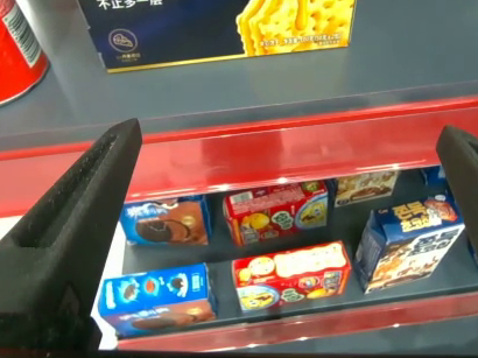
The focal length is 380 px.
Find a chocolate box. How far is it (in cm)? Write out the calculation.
Location: (286, 276)
Endpoints: (236, 286), (350, 266)
Apparent span = sqrt((350 - 236)^2 + (286 - 266)^2) = 116 px
True span ≈ 14.2 cm
Distance = focal length * true span / apparent span = 380 * 14.2 / 116 = 46.5 cm
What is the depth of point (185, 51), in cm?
22.9
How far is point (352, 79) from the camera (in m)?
0.222
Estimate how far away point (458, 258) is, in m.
0.550
